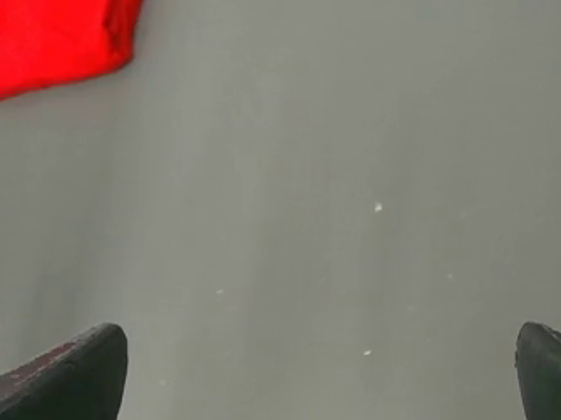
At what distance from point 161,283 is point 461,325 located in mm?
281

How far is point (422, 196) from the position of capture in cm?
46.8

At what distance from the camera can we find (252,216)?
21.79 inches

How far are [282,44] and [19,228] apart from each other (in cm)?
36.3

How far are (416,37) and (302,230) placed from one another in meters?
0.174

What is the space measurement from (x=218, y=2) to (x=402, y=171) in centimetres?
28.1

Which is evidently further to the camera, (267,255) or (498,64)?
(267,255)

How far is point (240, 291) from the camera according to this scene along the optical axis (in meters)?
0.540

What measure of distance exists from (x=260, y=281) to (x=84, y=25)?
14.23 inches

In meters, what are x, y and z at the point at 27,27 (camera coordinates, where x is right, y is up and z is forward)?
(-0.291, 0.211, 0.794)

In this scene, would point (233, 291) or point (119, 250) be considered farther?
point (119, 250)

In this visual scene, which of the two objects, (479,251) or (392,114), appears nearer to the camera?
(479,251)

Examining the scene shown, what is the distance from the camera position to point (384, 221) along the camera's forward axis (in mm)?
481

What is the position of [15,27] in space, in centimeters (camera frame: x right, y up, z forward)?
(-31.2, 21.6, 81.3)

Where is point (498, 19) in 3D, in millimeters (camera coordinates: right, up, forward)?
(159, 139, 471)

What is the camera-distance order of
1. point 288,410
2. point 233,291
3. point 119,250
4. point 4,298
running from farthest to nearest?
point 4,298 > point 119,250 > point 233,291 > point 288,410

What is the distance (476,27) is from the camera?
18.87 inches

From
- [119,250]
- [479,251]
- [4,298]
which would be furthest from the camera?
[4,298]

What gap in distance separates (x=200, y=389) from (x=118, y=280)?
14.7 cm

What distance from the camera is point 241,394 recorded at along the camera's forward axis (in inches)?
20.18

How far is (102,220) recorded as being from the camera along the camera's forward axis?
2.165 ft

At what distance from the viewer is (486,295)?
1.386 ft

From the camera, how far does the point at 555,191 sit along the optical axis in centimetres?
41.4
